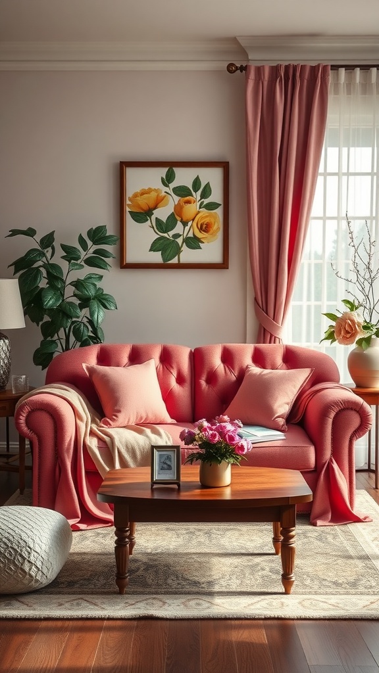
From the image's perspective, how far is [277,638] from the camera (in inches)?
94.0

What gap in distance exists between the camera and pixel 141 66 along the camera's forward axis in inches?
190

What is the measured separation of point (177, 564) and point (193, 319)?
224 centimetres

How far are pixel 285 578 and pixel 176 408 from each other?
1.63m

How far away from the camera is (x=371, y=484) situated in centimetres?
434

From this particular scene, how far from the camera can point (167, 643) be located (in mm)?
2359

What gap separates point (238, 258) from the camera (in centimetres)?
492

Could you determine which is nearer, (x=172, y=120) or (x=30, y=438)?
(x=30, y=438)

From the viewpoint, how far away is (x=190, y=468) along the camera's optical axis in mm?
3180

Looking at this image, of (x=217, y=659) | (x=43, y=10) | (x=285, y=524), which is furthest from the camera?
(x=43, y=10)

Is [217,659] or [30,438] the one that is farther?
[30,438]

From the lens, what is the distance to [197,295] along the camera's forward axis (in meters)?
4.94

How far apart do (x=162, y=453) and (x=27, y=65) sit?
334cm

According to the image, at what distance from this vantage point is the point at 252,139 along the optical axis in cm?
470

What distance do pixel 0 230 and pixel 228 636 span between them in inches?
139

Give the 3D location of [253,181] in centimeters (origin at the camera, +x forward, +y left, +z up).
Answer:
(471, -45, 110)

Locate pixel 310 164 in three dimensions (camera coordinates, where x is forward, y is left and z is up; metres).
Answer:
(4.65, -0.84, 1.20)

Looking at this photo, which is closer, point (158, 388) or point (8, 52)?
point (158, 388)

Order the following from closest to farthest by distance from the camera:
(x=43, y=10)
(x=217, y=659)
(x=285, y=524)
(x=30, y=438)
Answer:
(x=217, y=659)
(x=285, y=524)
(x=30, y=438)
(x=43, y=10)

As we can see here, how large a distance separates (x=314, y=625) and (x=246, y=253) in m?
2.95

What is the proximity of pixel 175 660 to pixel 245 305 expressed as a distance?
3.02m

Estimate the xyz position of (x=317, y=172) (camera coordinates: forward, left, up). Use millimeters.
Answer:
(4695, -900, 1155)

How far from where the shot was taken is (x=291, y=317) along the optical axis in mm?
4891
